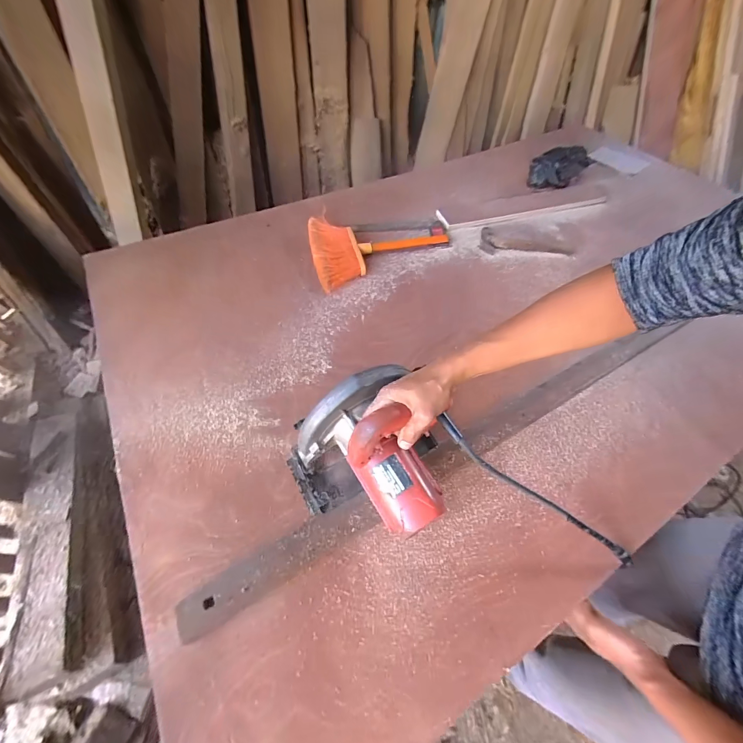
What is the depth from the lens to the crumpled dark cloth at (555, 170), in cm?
105.4
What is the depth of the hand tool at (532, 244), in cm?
94.1
